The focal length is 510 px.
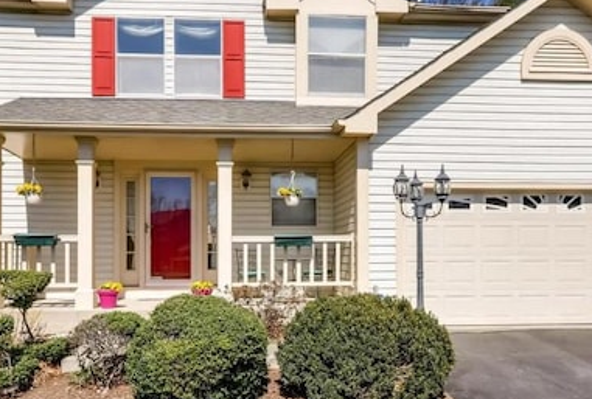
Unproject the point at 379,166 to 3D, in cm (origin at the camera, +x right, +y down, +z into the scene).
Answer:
(133, -52, 827)

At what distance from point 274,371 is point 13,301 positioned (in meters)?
3.13

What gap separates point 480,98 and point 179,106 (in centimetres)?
510

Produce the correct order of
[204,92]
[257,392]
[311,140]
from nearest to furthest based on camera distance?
[257,392] → [311,140] → [204,92]

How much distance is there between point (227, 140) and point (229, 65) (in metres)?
2.59

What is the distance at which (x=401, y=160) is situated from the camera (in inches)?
328

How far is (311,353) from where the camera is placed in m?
5.09

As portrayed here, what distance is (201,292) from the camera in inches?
294

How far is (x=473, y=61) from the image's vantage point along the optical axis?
843 cm

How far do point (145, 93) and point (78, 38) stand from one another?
1665 mm

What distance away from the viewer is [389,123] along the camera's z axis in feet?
27.2

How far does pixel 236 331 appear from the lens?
509 cm

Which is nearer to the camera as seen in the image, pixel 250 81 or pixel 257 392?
pixel 257 392

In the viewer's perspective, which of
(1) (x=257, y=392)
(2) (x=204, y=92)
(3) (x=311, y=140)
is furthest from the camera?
(2) (x=204, y=92)

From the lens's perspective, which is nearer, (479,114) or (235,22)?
(479,114)

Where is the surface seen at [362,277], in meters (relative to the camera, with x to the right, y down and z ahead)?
(1.03, 1.22, 8.02)

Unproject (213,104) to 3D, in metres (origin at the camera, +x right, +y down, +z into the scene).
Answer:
(-1.52, -1.73, 9.28)

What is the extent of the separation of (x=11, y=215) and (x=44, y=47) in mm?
3270

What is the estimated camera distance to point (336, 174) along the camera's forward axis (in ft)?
33.2

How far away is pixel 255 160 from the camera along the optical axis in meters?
10.1

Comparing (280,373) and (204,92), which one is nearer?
(280,373)

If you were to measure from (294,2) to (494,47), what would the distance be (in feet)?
12.0

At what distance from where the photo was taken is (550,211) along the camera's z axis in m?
8.72
